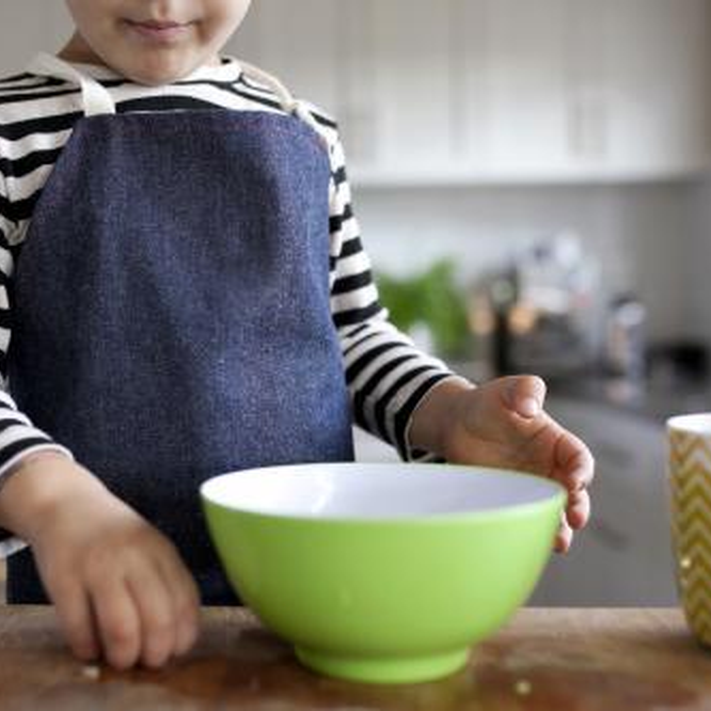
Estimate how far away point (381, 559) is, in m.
0.499
